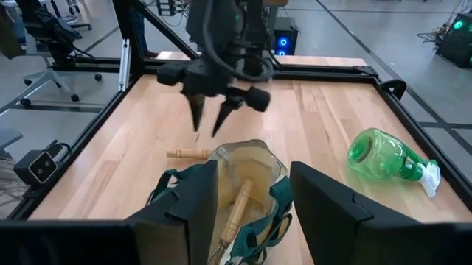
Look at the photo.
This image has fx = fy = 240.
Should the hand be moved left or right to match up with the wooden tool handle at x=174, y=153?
left
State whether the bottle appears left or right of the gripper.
right
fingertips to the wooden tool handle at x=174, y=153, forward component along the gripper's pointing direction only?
32 cm
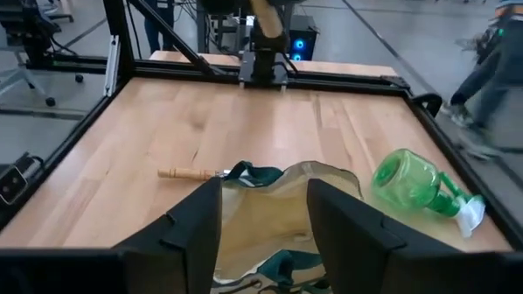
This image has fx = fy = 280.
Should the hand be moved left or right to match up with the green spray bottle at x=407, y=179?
right
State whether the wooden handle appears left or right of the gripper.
left
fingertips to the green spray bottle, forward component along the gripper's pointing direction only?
27 cm
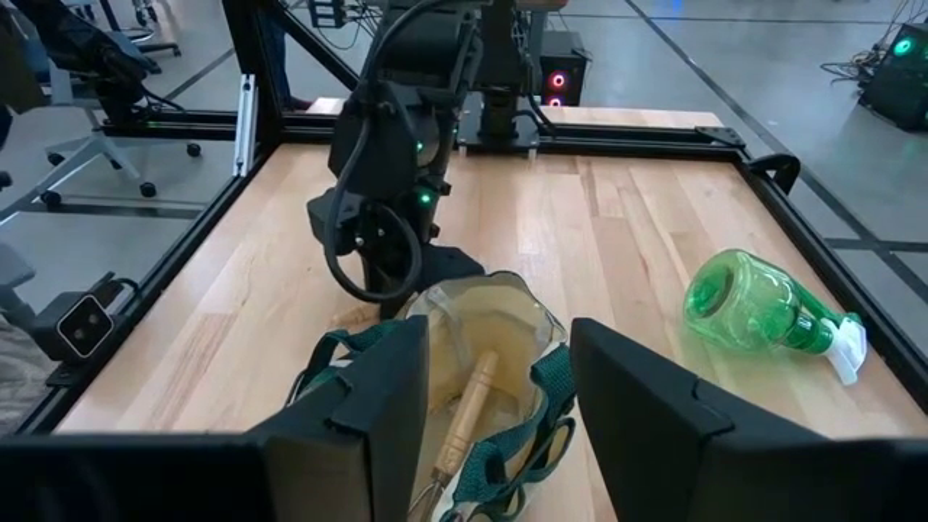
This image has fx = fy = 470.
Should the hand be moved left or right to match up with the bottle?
right
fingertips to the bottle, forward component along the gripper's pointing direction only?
27 cm
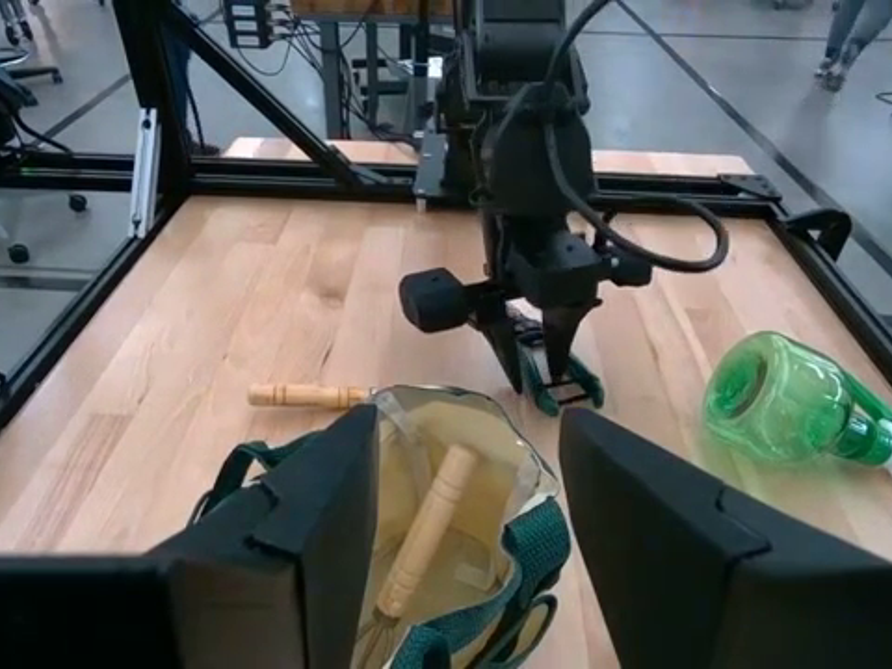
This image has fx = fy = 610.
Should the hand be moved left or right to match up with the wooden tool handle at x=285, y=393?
left
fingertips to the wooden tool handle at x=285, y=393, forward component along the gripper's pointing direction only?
32 cm
